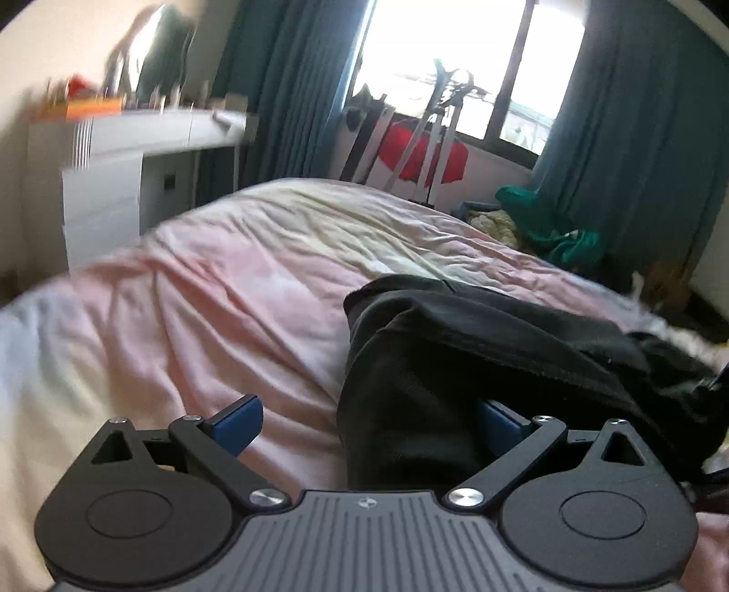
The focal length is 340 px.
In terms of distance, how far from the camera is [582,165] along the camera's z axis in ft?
4.720

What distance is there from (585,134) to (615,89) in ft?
1.220

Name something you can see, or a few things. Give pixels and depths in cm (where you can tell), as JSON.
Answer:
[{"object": "black garment", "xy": [455, 364]}, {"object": "bed", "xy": [227, 296], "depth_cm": 26.7}]

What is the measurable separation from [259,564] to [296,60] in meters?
2.160

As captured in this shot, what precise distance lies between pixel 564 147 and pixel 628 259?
759 millimetres

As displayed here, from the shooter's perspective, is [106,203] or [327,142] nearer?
[106,203]

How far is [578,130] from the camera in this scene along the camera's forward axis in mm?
1356

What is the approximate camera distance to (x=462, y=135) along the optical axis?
173.2 centimetres

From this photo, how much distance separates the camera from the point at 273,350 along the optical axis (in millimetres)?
230

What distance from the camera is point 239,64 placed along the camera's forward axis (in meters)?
1.544

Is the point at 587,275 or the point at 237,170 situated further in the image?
the point at 237,170

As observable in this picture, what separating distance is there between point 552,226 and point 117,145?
193.2 centimetres

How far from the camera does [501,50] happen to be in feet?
4.686

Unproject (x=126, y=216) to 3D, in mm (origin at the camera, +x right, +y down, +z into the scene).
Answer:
(-930, -400, 1028)

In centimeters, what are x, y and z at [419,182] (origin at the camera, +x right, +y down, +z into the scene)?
(21.6, -58.8, 136.9)

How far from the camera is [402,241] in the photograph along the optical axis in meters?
0.557

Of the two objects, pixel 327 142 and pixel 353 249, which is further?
pixel 327 142

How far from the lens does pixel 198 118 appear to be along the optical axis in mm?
1169
